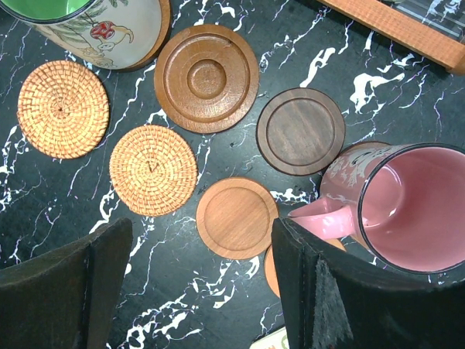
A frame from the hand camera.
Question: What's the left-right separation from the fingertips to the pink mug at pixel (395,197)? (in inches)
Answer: right by 7.5

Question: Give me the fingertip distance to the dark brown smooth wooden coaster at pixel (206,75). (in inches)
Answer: 8.4

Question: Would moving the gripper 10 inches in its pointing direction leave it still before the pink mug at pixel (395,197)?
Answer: No.

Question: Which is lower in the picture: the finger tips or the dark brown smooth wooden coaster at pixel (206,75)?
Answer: The finger tips.

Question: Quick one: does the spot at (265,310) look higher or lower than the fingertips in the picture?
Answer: Lower.

